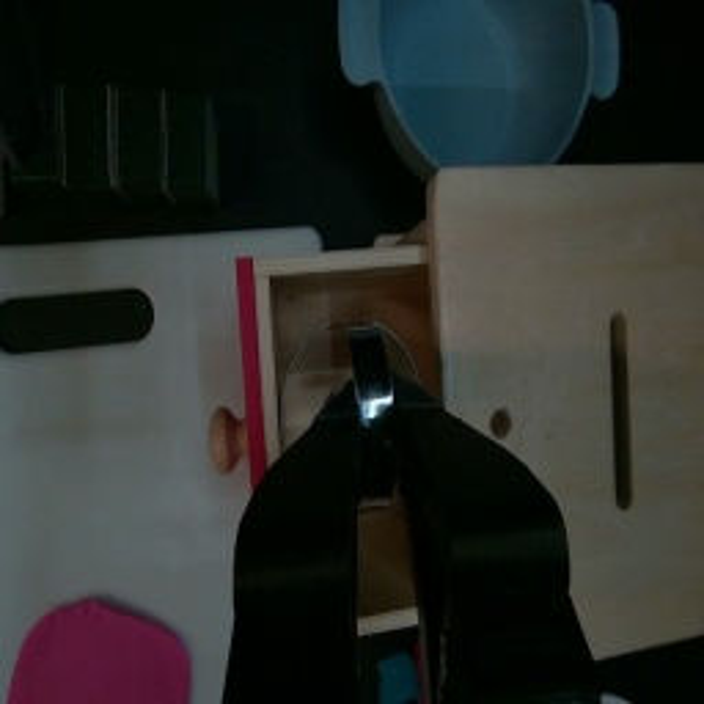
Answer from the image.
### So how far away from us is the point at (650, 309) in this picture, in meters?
0.166 meters

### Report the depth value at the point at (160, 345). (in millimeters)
247 millimeters

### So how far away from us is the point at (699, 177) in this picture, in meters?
0.169 meters

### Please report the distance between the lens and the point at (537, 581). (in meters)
0.071 meters

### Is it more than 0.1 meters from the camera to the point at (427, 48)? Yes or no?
yes

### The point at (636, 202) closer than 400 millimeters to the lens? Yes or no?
yes

